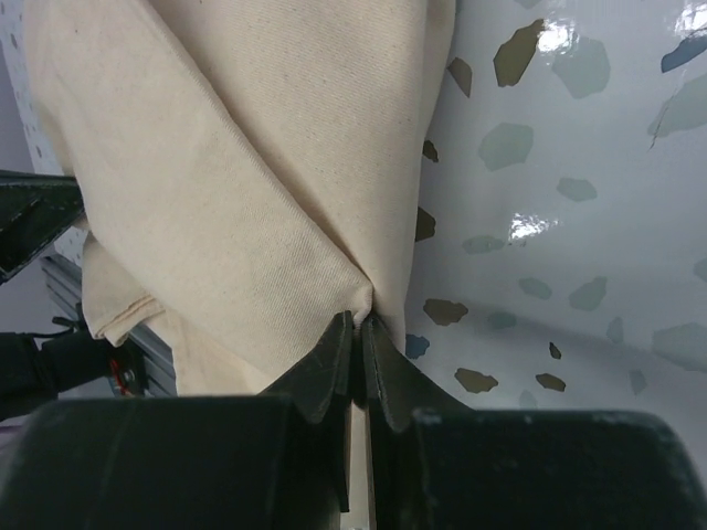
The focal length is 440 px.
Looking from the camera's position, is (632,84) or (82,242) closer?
(632,84)

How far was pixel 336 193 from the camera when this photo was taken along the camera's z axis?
0.14 metres

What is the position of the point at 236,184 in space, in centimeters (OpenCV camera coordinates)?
(-4.6, -3.2, 16.1)

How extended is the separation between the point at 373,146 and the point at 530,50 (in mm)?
56

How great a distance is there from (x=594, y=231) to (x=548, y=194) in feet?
0.06

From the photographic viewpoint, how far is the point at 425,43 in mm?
135

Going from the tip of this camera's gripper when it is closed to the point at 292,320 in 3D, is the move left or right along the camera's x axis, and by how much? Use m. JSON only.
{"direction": "left", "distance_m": 0.025}

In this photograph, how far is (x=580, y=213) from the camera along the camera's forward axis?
0.13 metres

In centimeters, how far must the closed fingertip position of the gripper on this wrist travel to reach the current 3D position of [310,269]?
2.5

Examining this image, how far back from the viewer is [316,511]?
0.06 meters

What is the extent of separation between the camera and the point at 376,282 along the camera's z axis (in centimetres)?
14.4

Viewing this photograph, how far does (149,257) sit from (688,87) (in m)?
0.21

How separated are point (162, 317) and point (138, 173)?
0.10m

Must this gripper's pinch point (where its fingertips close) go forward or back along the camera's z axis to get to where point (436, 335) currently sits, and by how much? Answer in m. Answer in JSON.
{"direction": "forward", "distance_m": 0.035}

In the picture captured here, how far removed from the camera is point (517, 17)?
0.429 ft

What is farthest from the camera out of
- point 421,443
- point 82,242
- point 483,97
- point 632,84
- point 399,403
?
point 82,242

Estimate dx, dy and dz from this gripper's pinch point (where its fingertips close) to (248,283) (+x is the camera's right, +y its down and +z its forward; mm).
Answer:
(-43, -14, 18)

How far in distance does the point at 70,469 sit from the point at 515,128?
0.14m

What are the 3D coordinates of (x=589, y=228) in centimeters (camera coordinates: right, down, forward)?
(7.0, -1.3, 13.2)

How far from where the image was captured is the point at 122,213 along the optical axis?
215 millimetres

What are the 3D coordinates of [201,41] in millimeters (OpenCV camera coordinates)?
(-59, -85, 159)

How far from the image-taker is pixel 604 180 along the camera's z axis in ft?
0.41

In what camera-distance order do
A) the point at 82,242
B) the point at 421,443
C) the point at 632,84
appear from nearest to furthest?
the point at 421,443 → the point at 632,84 → the point at 82,242

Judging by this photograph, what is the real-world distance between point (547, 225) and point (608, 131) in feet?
0.11

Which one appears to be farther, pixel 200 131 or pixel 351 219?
pixel 200 131

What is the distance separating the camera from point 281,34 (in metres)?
0.14
